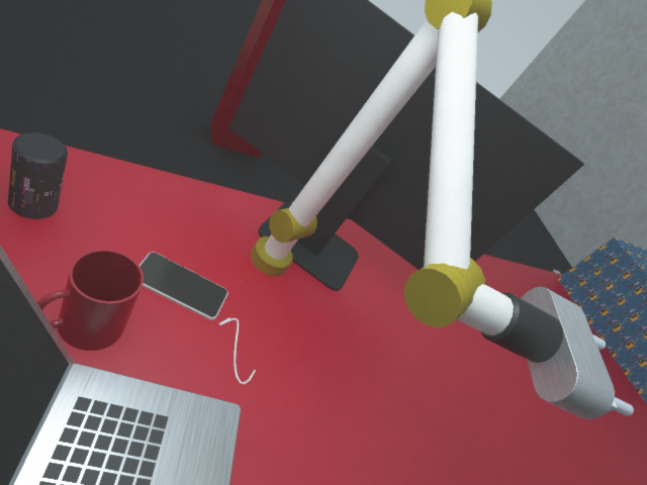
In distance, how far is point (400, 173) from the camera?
0.810m

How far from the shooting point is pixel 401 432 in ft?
2.456

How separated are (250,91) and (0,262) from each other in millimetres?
554

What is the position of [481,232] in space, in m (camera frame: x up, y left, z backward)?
(0.018, -0.300, -0.811)

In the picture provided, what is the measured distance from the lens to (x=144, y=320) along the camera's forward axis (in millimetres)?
645

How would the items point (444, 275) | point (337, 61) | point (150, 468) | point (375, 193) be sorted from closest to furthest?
point (444, 275), point (150, 468), point (337, 61), point (375, 193)

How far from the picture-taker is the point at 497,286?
1.297 metres

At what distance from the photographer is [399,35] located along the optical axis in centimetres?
69.8

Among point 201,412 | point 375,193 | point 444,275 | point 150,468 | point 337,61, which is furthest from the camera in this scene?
point 375,193

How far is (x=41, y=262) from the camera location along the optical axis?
62.6cm

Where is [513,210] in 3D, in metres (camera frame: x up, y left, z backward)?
(0.057, -0.342, -0.771)

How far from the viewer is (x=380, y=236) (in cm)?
89.2

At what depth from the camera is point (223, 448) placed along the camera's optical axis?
1.866ft

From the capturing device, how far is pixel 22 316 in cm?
44.5

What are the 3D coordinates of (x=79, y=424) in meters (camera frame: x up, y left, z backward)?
(-0.215, 0.287, -0.503)

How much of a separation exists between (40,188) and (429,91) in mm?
625

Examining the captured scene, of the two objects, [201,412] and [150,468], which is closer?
[150,468]

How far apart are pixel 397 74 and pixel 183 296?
473 mm

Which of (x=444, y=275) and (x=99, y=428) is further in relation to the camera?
(x=99, y=428)

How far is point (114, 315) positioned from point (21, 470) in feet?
0.592

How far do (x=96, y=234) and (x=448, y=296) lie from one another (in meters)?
0.576

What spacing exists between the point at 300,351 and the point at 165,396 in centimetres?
25.1
